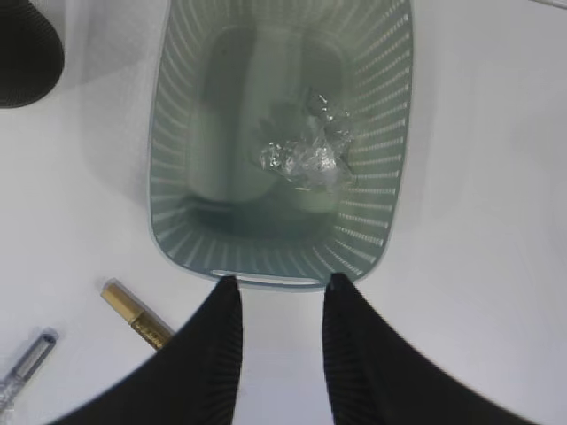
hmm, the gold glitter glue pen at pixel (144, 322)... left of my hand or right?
left
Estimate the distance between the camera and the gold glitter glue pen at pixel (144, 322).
0.33 m
